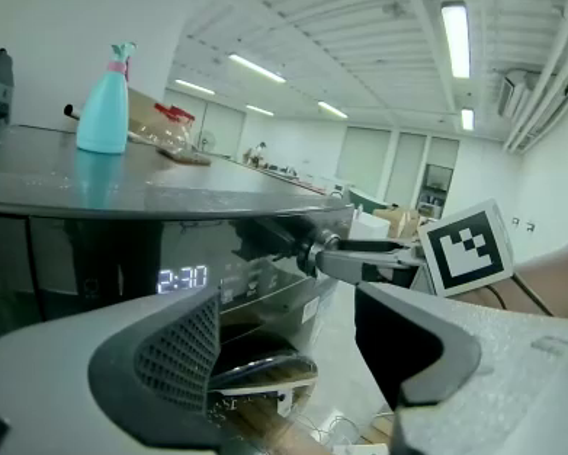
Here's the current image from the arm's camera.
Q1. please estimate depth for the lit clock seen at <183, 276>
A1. 159 mm

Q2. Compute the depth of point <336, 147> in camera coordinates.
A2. 4906 mm

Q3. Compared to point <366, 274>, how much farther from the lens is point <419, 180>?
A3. 4305 mm

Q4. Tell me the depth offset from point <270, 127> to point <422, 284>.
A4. -5188 mm

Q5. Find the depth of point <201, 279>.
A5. 171 mm

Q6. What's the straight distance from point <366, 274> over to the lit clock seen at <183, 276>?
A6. 169 mm

